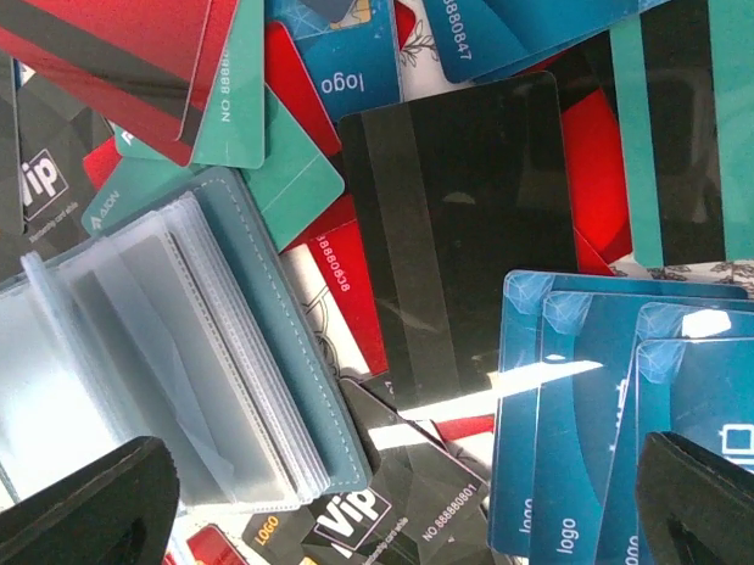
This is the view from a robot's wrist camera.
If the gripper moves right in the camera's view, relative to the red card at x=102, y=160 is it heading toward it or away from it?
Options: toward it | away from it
away from it
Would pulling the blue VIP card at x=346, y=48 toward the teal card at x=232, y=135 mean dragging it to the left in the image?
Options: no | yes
yes
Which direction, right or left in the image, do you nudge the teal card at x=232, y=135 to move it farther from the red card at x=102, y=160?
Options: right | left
right
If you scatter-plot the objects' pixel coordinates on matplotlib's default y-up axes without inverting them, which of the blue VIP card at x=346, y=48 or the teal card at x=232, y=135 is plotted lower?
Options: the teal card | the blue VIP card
the blue VIP card
